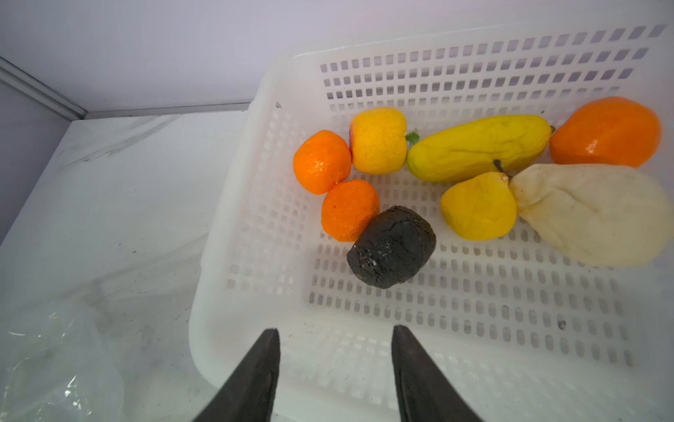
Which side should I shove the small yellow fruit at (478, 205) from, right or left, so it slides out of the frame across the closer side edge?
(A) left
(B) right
A
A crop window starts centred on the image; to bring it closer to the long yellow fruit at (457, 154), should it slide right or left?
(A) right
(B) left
A
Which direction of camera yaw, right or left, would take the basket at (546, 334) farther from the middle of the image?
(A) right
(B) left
B
